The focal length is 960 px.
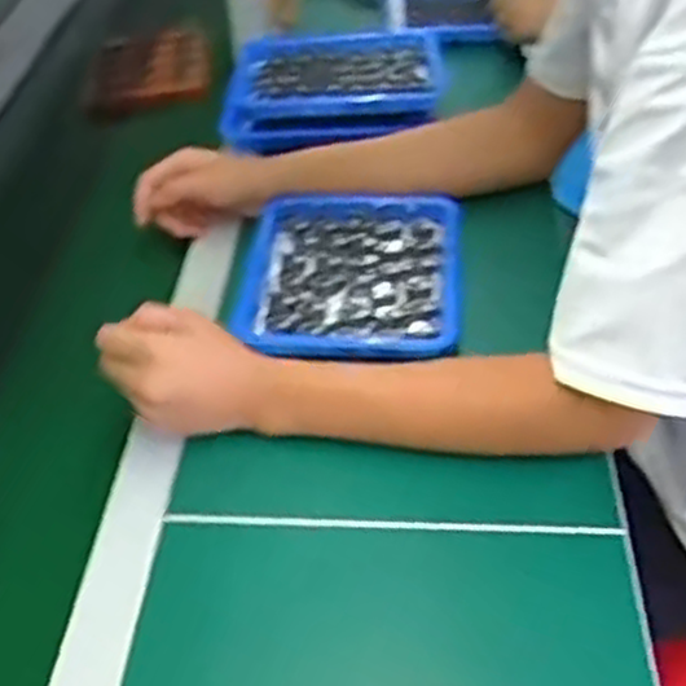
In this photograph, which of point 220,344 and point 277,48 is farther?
point 277,48

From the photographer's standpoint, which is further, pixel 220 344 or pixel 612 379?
pixel 220 344

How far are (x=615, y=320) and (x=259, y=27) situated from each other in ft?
2.337

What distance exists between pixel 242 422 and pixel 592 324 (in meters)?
0.239

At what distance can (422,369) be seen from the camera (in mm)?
648

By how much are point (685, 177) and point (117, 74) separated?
2.828 feet

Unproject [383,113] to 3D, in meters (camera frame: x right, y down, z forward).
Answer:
(0.042, -0.239, 1.013)

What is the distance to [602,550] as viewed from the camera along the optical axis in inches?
23.86

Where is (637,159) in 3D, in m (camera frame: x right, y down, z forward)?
(0.165, -0.102, 0.552)

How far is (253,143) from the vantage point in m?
1.018

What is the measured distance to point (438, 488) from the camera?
63.4cm

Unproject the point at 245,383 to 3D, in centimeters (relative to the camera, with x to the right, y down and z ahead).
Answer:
(-6.7, 2.8, 65.3)

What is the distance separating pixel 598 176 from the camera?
22.72 inches

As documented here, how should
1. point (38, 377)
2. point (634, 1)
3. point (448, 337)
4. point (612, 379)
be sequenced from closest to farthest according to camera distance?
point (612, 379)
point (634, 1)
point (448, 337)
point (38, 377)

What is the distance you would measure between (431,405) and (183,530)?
0.603 ft

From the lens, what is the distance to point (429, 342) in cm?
73.9

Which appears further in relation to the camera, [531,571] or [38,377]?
[38,377]

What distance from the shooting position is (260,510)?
2.058 feet

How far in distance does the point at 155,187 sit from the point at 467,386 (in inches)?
15.04

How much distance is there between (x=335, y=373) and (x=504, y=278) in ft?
0.756

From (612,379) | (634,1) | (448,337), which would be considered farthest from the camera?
(448,337)

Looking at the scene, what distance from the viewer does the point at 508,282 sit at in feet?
2.692

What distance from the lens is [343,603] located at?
0.612 metres
